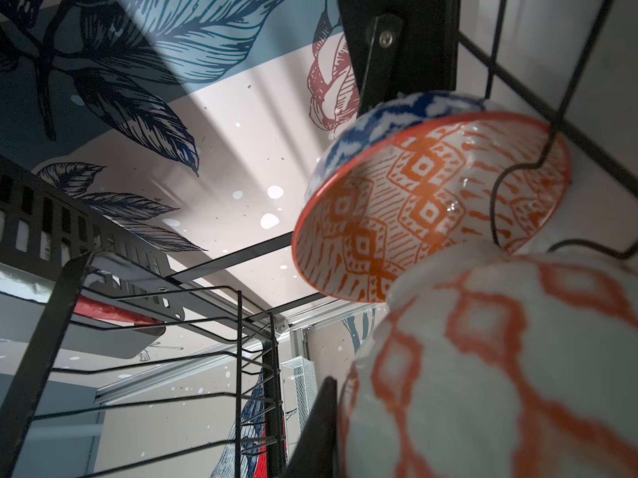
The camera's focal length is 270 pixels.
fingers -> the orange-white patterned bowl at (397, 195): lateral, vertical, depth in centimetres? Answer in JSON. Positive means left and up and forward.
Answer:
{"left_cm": -2.7, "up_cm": 3.7, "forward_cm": 8.7}
